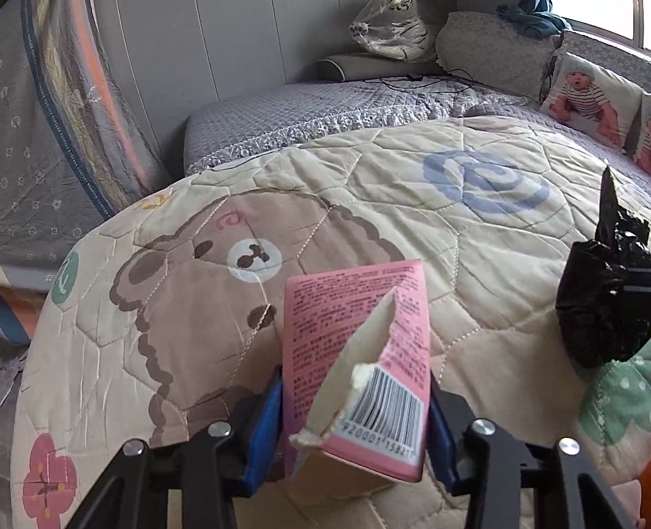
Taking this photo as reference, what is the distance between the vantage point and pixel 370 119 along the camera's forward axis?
2.759ft

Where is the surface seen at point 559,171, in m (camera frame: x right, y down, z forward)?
(0.232, -0.103, 0.229)

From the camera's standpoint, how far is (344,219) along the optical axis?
21.6 centimetres

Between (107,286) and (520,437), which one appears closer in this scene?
(520,437)

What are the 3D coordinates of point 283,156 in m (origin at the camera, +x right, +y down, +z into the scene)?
(-0.047, -0.118, 0.314)

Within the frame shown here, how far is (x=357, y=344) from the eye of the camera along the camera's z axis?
9.1cm

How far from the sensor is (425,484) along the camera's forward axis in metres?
0.091

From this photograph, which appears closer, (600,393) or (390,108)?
(600,393)

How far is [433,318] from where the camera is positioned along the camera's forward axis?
14.7 centimetres

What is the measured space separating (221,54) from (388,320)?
1739 millimetres

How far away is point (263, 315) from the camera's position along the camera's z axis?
6.49 inches

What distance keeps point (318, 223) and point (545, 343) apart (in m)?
0.166

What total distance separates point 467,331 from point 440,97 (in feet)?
3.672

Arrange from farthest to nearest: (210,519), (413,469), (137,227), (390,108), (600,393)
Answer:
(390,108), (137,227), (600,393), (413,469), (210,519)

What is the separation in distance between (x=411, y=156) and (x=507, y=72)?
150.4cm

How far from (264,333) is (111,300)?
0.488ft

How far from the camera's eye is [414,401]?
79 millimetres

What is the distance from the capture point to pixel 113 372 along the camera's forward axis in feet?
0.497

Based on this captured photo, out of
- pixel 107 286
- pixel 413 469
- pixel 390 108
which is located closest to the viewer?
pixel 413 469

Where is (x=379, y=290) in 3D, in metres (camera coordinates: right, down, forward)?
(0.021, 0.010, 0.116)

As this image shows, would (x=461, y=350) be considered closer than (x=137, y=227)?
Yes

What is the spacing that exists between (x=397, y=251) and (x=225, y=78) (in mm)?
1659

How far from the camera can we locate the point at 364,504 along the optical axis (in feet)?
0.294
